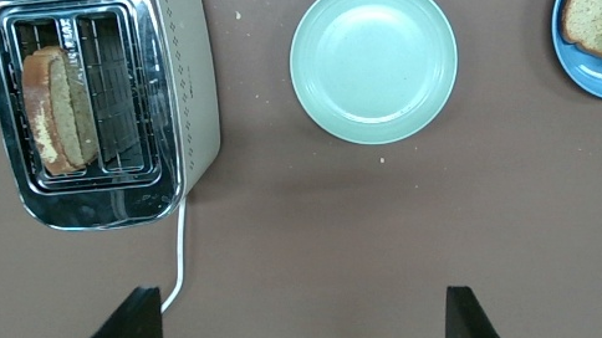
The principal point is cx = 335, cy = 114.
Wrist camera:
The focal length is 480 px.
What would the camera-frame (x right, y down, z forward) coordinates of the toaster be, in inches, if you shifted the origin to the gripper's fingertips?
(-6.6, -5.7, 9.3)
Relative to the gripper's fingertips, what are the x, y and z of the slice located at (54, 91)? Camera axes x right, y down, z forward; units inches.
(-8.3, -3.2, 8.4)
